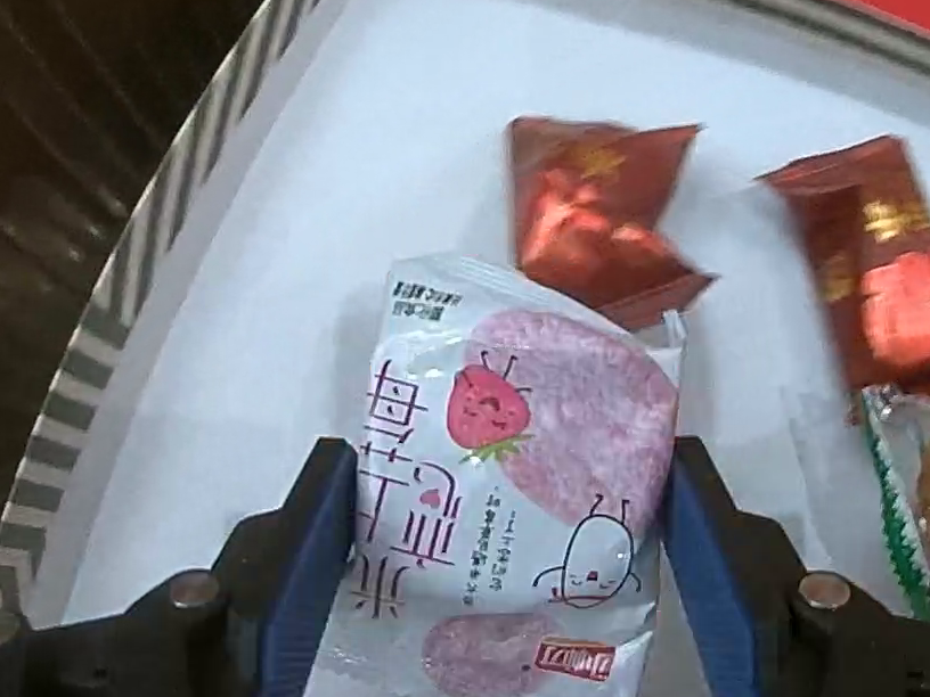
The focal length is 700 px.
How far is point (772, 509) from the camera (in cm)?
15.1
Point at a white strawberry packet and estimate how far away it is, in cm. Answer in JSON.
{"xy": [499, 591], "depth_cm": 10.1}
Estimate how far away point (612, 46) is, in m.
0.20
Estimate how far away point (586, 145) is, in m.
0.15
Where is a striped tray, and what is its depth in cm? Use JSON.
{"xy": [341, 144], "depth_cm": 18.9}
